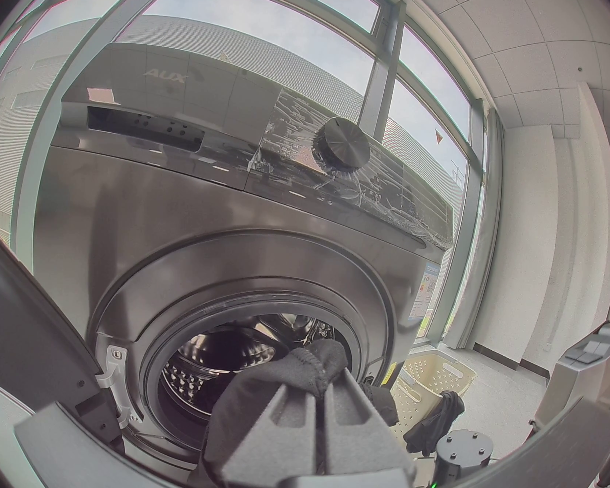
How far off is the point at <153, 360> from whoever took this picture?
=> 0.152 m
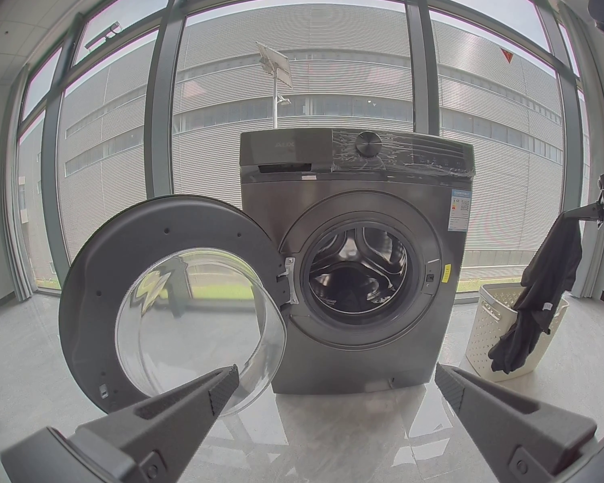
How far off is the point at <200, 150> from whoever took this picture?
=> 1.135 m
